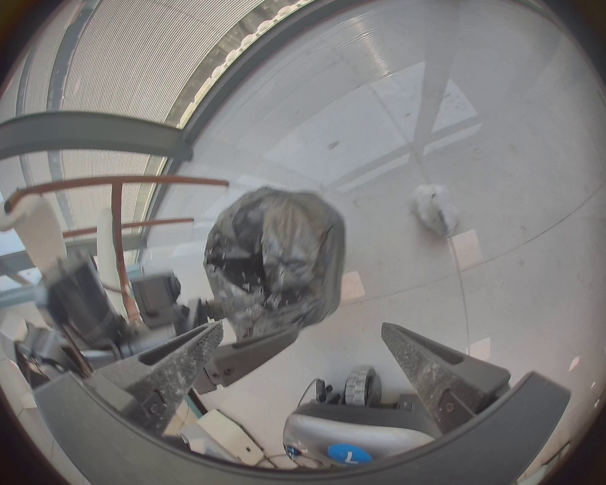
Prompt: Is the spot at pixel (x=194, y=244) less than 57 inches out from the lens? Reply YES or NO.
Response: YES

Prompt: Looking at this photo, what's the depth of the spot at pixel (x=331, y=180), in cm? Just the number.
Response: 39.5

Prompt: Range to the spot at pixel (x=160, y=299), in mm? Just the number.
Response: 111

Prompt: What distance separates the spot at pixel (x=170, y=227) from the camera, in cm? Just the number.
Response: 97.2

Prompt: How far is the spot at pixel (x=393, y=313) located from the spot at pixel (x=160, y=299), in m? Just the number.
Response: 0.440

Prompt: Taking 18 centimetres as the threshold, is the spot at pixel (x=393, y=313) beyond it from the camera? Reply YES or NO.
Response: YES

